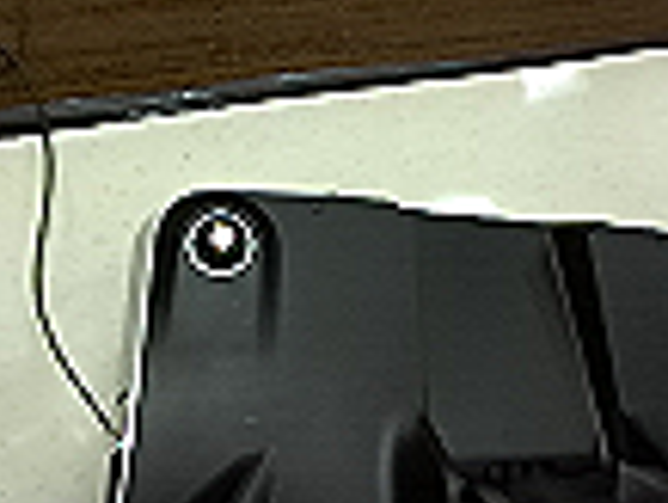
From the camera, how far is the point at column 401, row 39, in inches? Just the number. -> 34.6
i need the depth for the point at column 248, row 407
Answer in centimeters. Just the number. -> 43.4
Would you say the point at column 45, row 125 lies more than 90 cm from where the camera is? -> No.
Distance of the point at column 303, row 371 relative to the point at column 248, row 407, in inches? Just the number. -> 2.0
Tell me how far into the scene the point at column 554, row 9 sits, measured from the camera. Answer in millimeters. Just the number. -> 985
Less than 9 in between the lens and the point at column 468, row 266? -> No.
